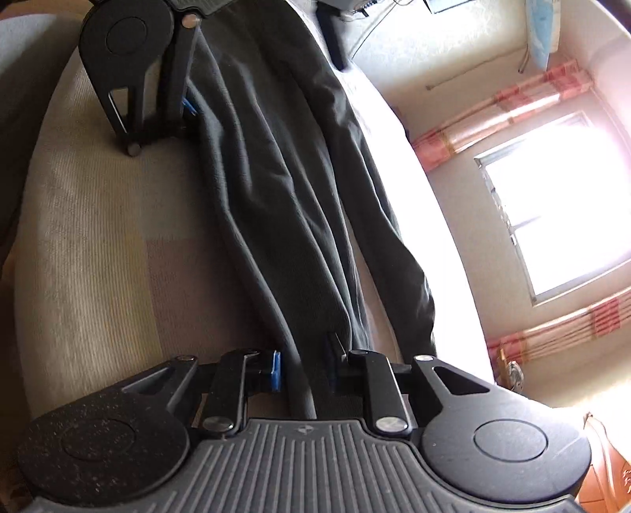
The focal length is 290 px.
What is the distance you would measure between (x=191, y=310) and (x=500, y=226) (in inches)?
103.54

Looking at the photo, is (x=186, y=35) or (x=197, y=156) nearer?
(x=186, y=35)

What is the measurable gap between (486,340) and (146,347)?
2605 mm

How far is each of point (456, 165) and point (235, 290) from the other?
106.72 inches

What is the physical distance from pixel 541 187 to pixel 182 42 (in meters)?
2.883

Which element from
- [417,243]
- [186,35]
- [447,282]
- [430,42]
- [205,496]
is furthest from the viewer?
[430,42]

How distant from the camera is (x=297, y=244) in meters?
0.153

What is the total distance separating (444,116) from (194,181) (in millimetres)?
2796

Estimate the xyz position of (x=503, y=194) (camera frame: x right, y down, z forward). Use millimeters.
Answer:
(1751, -693, 2141)

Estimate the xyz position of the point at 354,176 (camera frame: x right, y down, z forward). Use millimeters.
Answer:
(46, -94, 278)

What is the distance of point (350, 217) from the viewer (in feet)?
0.950

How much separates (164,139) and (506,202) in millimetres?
2763

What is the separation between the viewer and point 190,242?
0.144 m

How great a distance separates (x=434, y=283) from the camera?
56.2cm

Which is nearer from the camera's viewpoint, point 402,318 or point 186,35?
point 186,35

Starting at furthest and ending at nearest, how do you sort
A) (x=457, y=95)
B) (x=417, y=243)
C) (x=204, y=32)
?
(x=457, y=95), (x=417, y=243), (x=204, y=32)

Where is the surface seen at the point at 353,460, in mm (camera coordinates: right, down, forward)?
(9, 35, 46)

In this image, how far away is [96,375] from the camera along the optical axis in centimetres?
8.6

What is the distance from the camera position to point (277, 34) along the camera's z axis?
25.0cm

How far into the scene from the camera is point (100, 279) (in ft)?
0.327

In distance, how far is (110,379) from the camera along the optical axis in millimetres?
89

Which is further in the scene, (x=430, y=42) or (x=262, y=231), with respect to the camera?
(x=430, y=42)

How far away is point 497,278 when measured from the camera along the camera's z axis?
6.898 feet
